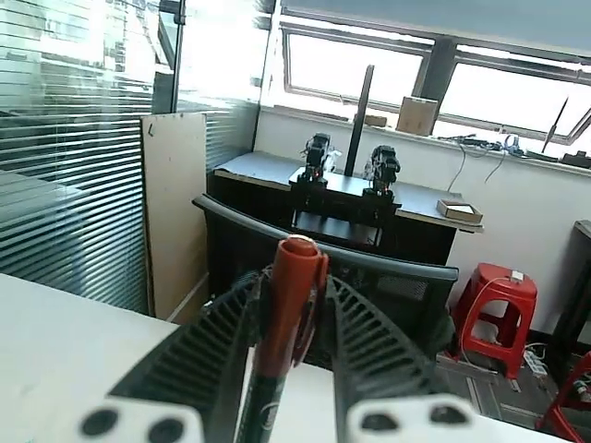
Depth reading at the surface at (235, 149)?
69.8in
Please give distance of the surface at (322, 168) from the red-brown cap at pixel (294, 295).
45.7in
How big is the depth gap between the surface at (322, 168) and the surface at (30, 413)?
31.4in
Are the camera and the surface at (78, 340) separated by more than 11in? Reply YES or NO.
YES
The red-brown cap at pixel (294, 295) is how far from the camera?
5.2in
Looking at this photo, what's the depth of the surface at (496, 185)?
77.0in
